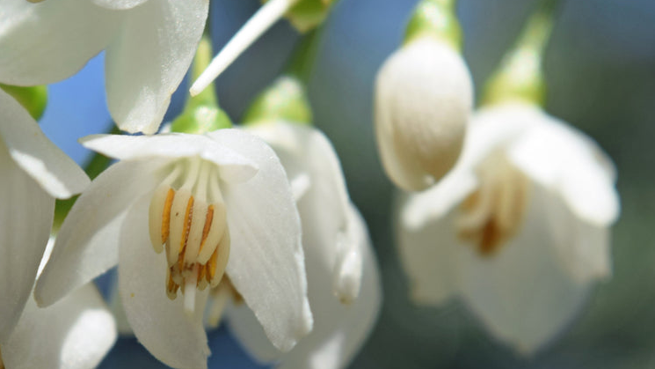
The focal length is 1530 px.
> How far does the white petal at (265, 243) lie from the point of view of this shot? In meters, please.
0.100 meters
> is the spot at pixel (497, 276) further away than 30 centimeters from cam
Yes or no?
no
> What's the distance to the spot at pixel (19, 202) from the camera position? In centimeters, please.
10.1 centimeters
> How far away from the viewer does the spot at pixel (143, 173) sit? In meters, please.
0.101 meters
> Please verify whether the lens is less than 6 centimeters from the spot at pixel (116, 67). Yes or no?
no
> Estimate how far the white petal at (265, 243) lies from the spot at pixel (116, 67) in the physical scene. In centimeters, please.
1.5 centimeters
